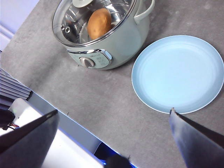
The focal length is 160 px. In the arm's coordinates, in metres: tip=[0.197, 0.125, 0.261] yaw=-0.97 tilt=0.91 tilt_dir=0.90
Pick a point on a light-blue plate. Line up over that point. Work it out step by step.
Light-blue plate: at (178, 73)
Spot straight below the gripper: (154, 147)
Gap right in the image: about 0.076 m
Gap up in the image: about 0.161 m
Image right, in the arm's axes = (cos(yaw), sin(yaw)) = (cos(-0.97), sin(-0.97)) = (0.565, -0.825)
Image up, in the arm's axes = (-sin(yaw), cos(yaw)) = (0.825, 0.565)
Move = gap right * image right + gap up * image up = 0.076 * (0.565, -0.825) + 0.161 * (0.825, 0.565) = (0.176, 0.028) m
Goal = tip + move = (0.197, 0.125) + (0.176, 0.028) = (0.373, 0.153) m
Length of the move = sqrt(0.176^2 + 0.028^2) = 0.178 m
Lined up already (within 0.02 m)? 0.178 >= 0.02, so no
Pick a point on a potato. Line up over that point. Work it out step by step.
Potato: at (98, 23)
Spot straight below the gripper: (154, 147)
Gap right in the image: about -0.097 m
Gap up in the image: about 0.292 m
Image right, in the arm's axes = (cos(yaw), sin(yaw)) = (cos(-0.97), sin(-0.97)) = (0.565, -0.825)
Image up, in the arm's axes = (-sin(yaw), cos(yaw)) = (0.825, 0.565)
Move = gap right * image right + gap up * image up = -0.097 * (0.565, -0.825) + 0.292 * (0.825, 0.565) = (0.186, 0.245) m
Goal = tip + move = (0.197, 0.125) + (0.186, 0.245) = (0.383, 0.370) m
Length of the move = sqrt(0.186^2 + 0.245^2) = 0.308 m
Lined up already (within 0.02 m)? 0.308 >= 0.02, so no
